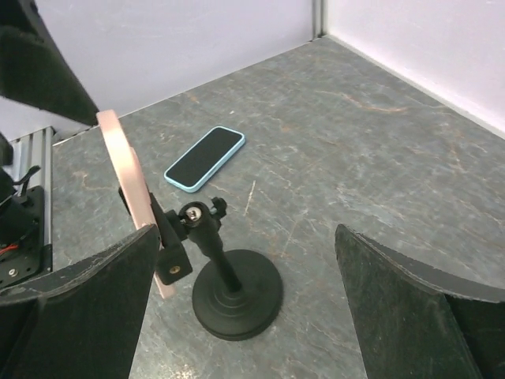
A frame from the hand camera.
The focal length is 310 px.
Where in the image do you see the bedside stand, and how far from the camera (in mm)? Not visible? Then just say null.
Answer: null
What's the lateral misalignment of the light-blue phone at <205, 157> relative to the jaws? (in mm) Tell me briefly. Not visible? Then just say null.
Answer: Roughly 75 millimetres left.
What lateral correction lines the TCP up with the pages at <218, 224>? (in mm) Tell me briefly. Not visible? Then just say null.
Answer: null
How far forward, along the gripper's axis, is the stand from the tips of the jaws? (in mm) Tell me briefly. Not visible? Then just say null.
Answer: Around 66 millimetres to go.
